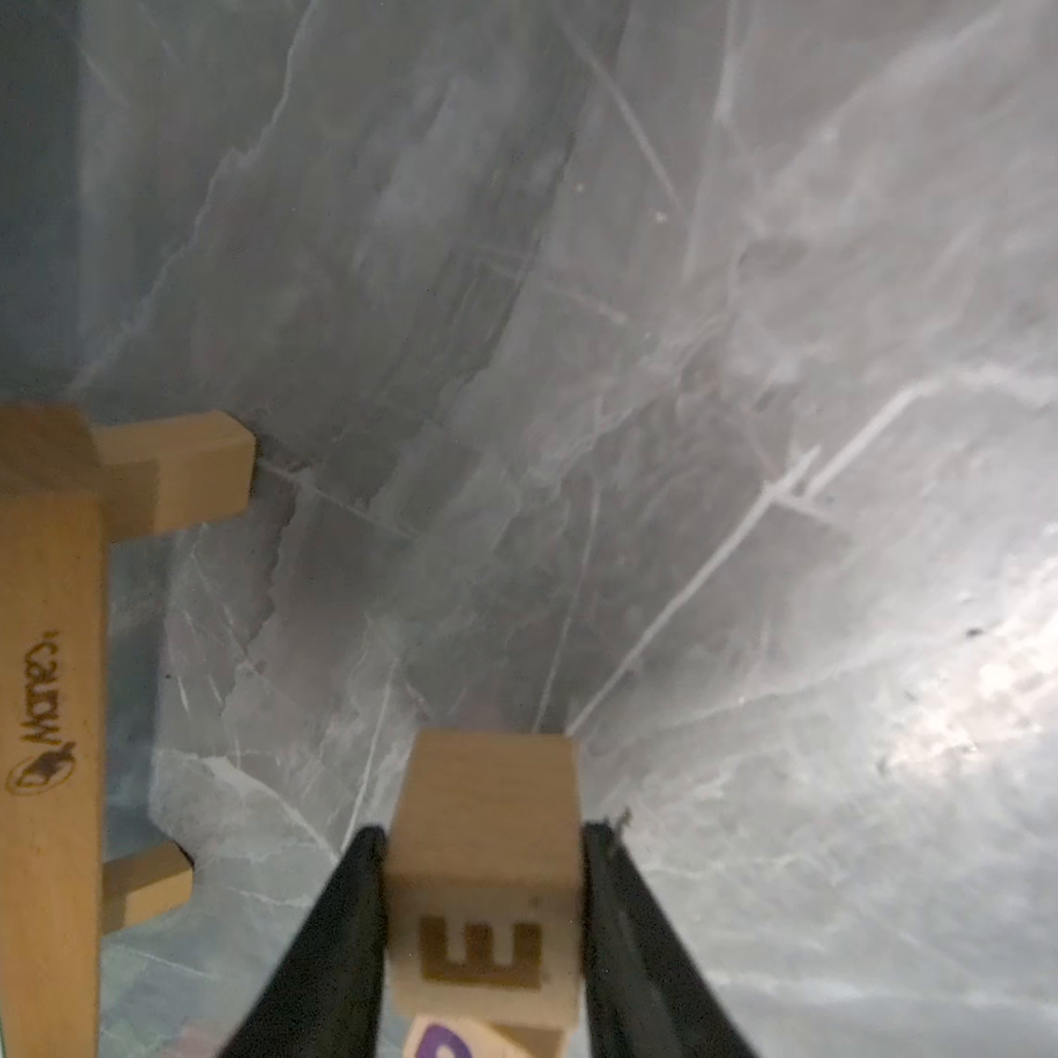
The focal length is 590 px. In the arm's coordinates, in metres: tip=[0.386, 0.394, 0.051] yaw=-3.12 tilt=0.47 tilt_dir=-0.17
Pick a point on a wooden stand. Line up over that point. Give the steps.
Wooden stand: pixel (64, 487)
Spot straight below the gripper: (465, 856)
Offset right in the image ≈ -0.060 m
Offset up in the image ≈ 0.053 m
Image right, in the arm's axes = (cos(yaw), sin(yaw)) = (cos(-3.12), sin(-3.12)) = (-1.000, -0.022)
Image up, in the arm's axes = (-sin(yaw), cos(yaw)) = (0.022, -1.000)
Move = offset right × image right + offset up × image up = -0.060 × (-1.000, -0.022) + 0.053 × (0.022, -1.000) = (0.061, -0.052) m
Goal = tip + move = (0.386, 0.394) + (0.061, -0.052) = (0.447, 0.342) m
Distance to move = √(0.061² + (-0.052)²) = 0.080 m
Already lined up (within 0.02 m)? 0.080 ≥ 0.02, so no
